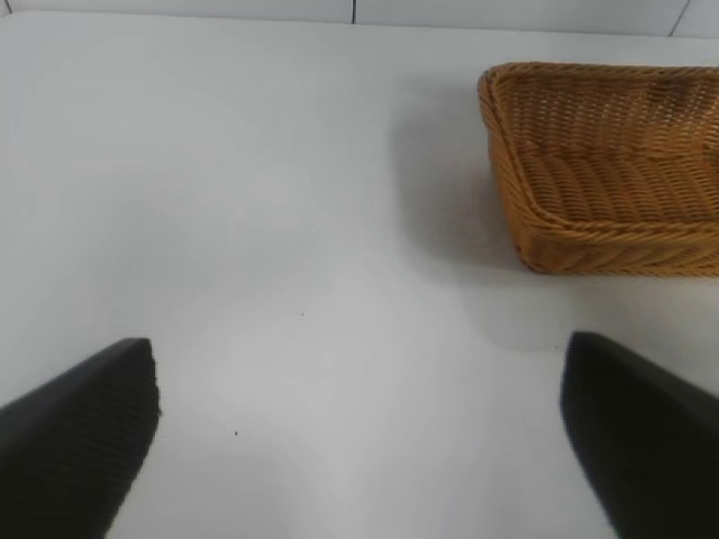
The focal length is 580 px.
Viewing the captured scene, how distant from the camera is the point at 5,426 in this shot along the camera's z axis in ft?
0.27

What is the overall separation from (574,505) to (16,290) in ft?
1.28

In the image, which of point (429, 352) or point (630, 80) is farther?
point (630, 80)

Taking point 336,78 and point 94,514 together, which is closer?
point 94,514

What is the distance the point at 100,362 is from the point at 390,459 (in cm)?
27.5

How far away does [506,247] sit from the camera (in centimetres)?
46.5

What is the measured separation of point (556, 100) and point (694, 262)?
0.575 feet

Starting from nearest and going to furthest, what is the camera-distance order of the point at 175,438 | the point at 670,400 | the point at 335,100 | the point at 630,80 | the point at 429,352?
the point at 670,400, the point at 175,438, the point at 429,352, the point at 630,80, the point at 335,100

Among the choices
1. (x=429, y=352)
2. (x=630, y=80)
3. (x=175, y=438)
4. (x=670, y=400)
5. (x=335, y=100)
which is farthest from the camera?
(x=335, y=100)

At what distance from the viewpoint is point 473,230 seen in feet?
1.56

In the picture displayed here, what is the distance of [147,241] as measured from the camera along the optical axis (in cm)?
44.3

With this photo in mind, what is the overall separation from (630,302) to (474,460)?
181 millimetres

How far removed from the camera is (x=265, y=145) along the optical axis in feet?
1.72

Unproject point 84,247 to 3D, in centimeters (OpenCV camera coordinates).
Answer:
(-21.1, -0.5, 43.6)

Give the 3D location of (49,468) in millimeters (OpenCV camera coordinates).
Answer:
(-46, 31, 85)

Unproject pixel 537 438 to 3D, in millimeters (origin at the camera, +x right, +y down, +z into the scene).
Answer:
(107, 116, 366)

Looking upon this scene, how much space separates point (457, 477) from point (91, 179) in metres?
0.37

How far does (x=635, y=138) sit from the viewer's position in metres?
0.53

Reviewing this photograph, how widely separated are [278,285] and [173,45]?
0.34 m

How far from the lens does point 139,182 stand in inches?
19.01

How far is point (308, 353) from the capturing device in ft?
1.29

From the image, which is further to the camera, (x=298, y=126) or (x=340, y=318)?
(x=298, y=126)

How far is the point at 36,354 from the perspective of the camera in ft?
1.24
